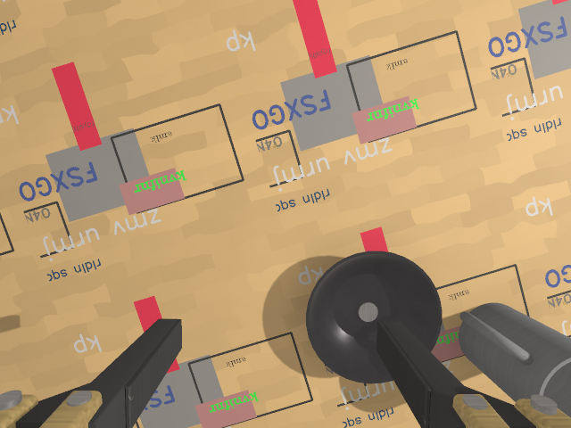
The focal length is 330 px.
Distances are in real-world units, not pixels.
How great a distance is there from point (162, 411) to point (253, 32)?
41.4 cm

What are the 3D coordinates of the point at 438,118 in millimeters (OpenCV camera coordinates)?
(159, -99, 339)

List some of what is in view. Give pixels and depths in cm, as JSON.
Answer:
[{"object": "mug", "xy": [531, 361], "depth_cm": 26.1}, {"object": "coin", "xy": [368, 312], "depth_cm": 34.8}, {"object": "bowl", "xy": [392, 300], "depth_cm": 34.9}]

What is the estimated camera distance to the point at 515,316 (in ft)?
1.04

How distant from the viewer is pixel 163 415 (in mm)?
360

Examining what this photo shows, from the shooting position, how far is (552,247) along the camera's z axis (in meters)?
0.35

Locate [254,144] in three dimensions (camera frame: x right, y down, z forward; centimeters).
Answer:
(-3.2, -7.2, 33.9)

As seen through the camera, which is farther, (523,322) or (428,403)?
(523,322)

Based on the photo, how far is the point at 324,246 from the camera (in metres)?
0.35

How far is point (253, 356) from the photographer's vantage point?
356 mm

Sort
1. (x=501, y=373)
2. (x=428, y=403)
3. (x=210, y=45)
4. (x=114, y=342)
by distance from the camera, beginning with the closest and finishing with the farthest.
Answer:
(x=428, y=403), (x=501, y=373), (x=210, y=45), (x=114, y=342)

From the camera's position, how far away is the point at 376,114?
0.34 meters

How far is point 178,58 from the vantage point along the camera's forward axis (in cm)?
33.1

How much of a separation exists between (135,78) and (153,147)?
7.1 centimetres

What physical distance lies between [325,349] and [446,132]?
25.5 cm

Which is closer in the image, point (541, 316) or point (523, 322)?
point (523, 322)

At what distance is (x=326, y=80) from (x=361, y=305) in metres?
0.24

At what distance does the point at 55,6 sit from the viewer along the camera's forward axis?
0.33 metres
